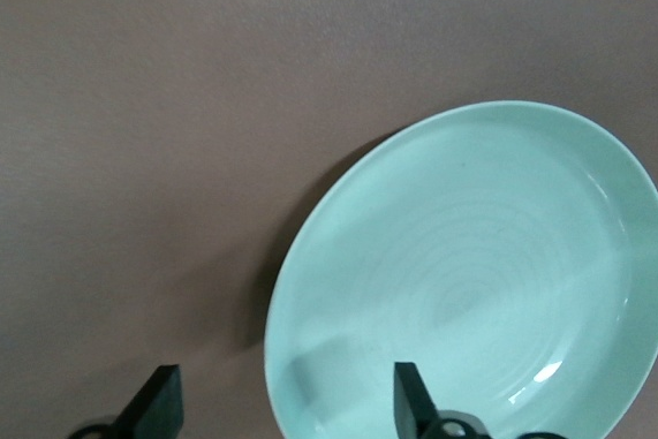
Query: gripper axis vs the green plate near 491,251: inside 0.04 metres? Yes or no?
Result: No.
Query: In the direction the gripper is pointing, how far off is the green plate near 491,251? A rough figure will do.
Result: ~0.03 metres.
